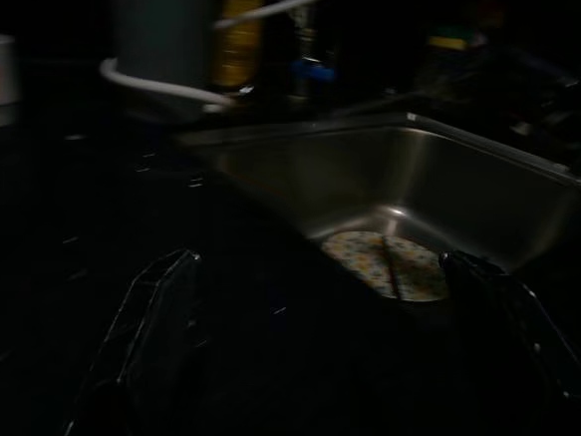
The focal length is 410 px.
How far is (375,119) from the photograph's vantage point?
736 millimetres

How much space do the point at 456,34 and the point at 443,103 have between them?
0.139m

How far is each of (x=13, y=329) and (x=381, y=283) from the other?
42.7 centimetres

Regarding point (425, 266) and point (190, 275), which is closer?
point (190, 275)

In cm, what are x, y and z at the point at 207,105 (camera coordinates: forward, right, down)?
(49.5, -10.1, -13.7)

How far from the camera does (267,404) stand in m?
0.180

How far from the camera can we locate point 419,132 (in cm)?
75.9

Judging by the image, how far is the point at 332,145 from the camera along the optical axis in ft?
2.194

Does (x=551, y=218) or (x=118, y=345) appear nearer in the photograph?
(x=118, y=345)

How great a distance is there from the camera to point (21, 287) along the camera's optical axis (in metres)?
0.221

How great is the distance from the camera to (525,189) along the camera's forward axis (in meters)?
0.668

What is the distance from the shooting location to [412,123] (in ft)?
2.583

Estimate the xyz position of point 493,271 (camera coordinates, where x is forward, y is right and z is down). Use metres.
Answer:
(0.088, 0.044, 0.012)

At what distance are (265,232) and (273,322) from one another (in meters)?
0.098

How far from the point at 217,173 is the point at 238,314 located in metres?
0.201

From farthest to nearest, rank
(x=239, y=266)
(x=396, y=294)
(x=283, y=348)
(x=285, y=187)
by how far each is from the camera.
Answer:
1. (x=285, y=187)
2. (x=396, y=294)
3. (x=239, y=266)
4. (x=283, y=348)

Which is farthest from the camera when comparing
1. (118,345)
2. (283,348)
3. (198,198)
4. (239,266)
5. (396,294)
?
(396,294)

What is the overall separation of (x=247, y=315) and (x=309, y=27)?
0.520 m

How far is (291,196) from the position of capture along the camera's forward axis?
656 mm

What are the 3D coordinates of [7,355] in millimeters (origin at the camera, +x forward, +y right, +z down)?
(183, -127, 62)

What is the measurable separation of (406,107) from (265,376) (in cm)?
71.8

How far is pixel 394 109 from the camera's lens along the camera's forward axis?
0.781m

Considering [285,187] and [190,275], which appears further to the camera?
[285,187]
